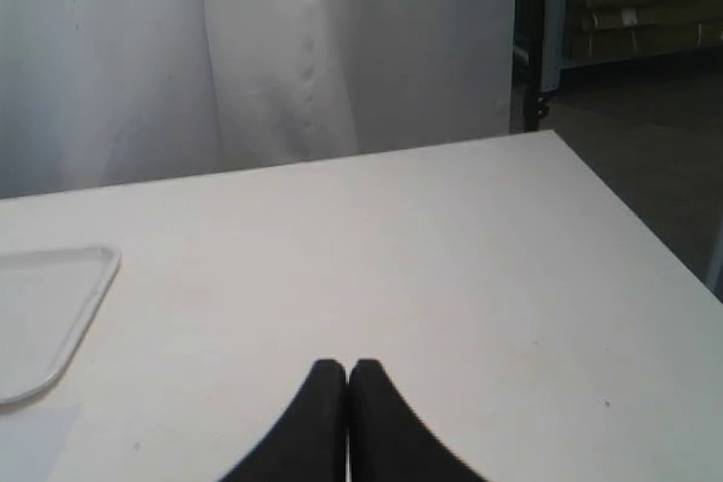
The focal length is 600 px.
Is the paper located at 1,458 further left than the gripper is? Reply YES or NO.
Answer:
YES
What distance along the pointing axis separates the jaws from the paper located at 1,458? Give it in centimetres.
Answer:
20.7
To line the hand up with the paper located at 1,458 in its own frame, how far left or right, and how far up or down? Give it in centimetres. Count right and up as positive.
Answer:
-20.2, -16.2
